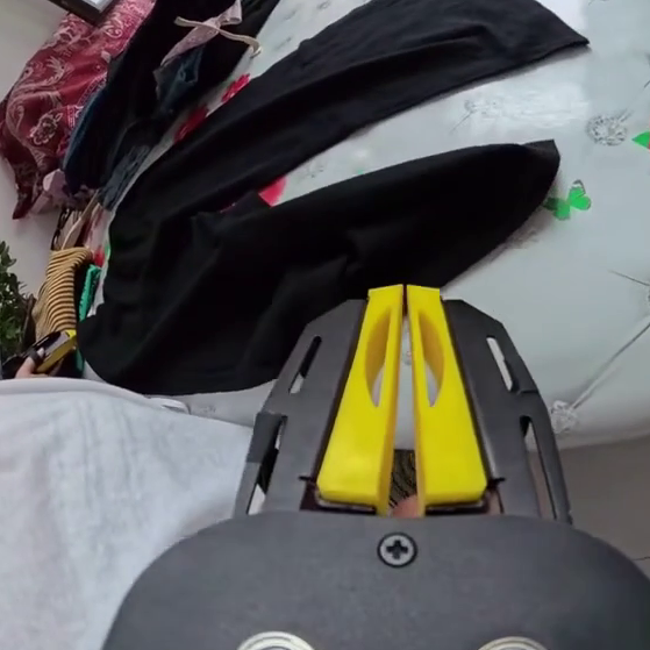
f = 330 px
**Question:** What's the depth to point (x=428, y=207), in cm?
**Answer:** I'd say 24.3 cm.

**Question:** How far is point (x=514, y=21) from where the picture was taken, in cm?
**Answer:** It's about 22.7 cm away.

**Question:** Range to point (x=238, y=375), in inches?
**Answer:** That's 14.7 in.

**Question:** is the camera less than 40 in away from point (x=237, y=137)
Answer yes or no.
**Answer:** yes

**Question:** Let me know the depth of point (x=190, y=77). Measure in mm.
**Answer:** Roughly 570 mm from the viewpoint.

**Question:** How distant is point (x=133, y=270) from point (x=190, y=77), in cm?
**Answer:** About 43.5 cm, straight-line.

